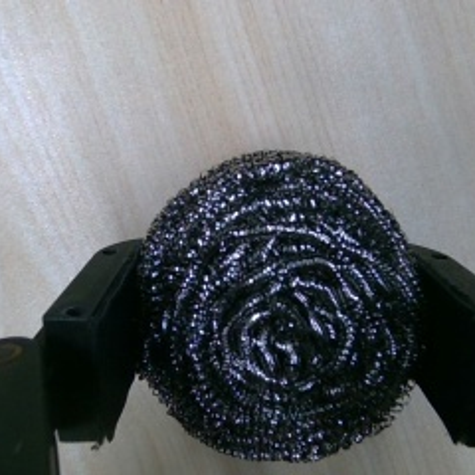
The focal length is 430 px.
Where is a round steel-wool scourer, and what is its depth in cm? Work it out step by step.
Position in the image: (280, 282)
Edge pixels: (147, 305), (416, 305)
Span in the image = 416 - 147 = 269 px
Actual span ≈ 4.7 cm
Depth = focal length * actual span / span in the image = 430 * 4.7 / 269 = 7.5 cm
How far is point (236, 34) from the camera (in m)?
0.108
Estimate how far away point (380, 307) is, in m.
0.072
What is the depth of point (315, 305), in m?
0.070
